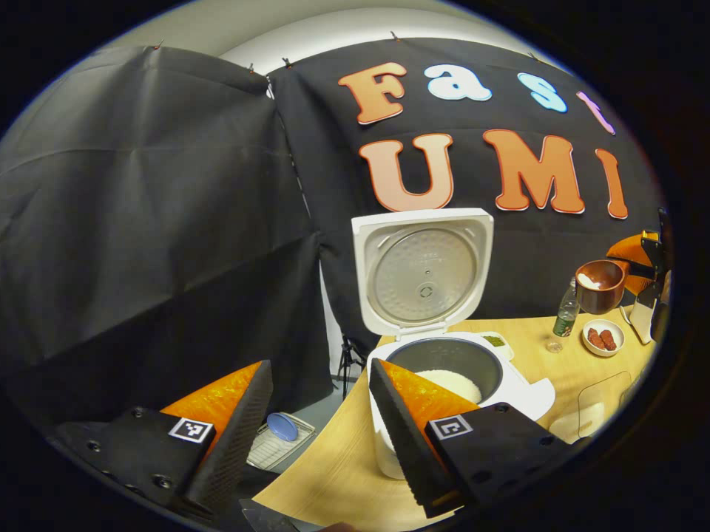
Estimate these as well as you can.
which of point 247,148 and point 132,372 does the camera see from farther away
point 247,148
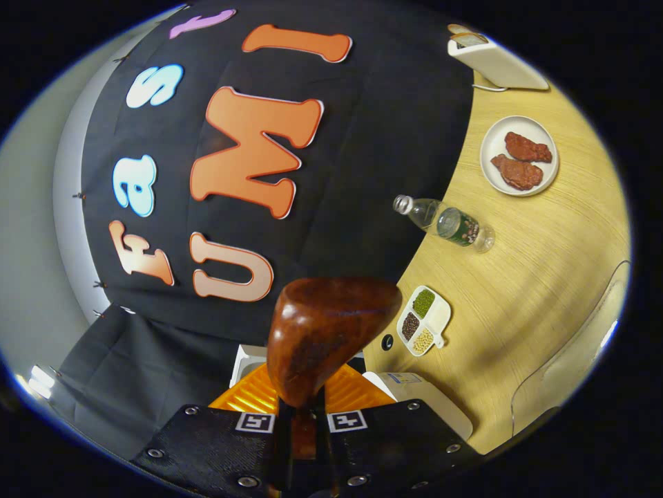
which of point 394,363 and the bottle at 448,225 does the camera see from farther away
point 394,363
